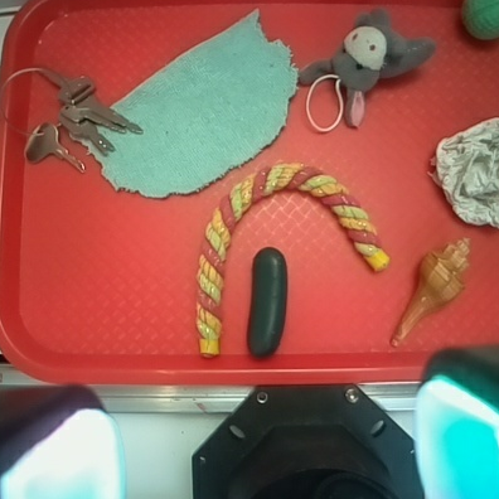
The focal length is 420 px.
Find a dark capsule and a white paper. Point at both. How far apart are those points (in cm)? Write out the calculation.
Dark capsule: at (266, 299), depth: about 28.6 cm
White paper: at (481, 169), depth: about 29.5 cm
Difference across the image: about 18.1 cm
Depth difference = 29.5 - 28.6 = 0.9 cm
Distance = sqrt(difference across the image^2 + depth difference^2) = sqrt(18.1^2 + 0.9^2) = 18.1 cm
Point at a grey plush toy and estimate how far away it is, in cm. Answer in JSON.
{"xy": [367, 56], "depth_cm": 28.4}
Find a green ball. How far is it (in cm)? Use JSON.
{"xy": [492, 9], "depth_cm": 29.7}
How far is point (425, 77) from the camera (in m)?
0.320
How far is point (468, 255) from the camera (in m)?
0.308
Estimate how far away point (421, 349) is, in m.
0.299
